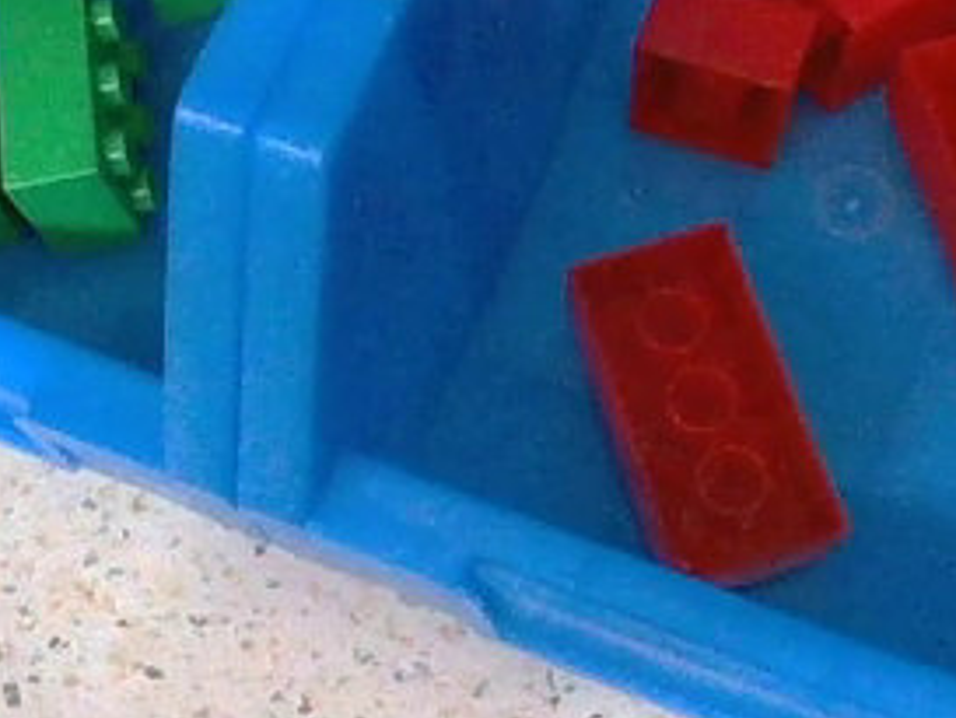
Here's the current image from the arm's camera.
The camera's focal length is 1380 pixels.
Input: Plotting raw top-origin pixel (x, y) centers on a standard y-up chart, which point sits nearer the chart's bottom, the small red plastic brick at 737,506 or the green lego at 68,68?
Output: the green lego
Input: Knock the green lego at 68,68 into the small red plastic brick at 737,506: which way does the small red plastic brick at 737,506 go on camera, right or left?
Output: right
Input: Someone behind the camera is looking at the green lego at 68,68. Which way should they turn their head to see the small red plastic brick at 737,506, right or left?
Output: right
